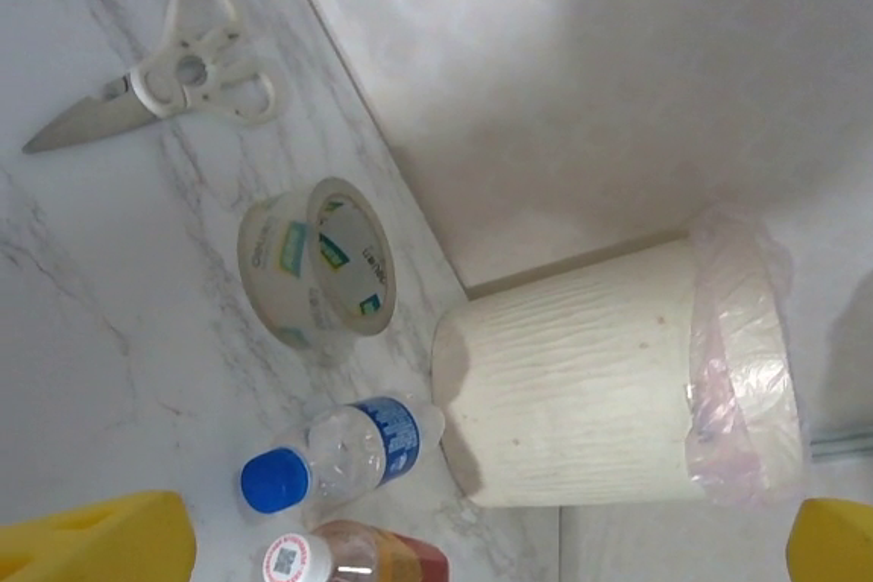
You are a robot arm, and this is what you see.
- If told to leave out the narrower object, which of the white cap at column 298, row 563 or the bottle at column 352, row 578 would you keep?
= the bottle
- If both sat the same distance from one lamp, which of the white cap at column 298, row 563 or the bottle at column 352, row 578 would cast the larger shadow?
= the bottle
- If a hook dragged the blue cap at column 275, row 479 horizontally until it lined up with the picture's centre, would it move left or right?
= right
